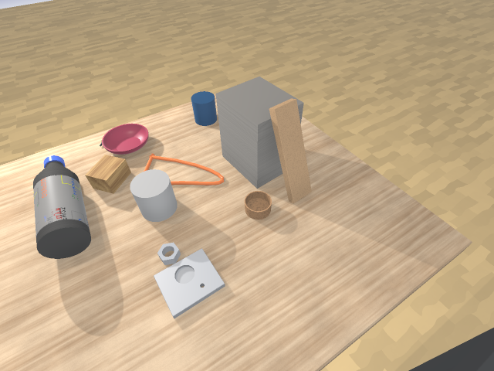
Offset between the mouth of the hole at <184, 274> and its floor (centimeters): 0.5
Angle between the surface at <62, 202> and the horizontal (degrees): 25
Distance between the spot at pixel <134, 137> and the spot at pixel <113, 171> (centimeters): 13.1
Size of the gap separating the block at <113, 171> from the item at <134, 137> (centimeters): 2.1
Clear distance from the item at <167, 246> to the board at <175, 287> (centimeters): 0.4
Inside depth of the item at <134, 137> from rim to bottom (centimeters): 1.9
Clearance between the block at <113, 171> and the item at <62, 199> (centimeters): 1.2
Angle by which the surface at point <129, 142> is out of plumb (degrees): 90
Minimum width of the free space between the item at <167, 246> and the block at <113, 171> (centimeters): 15.2
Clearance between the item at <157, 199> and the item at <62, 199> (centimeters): 7.1
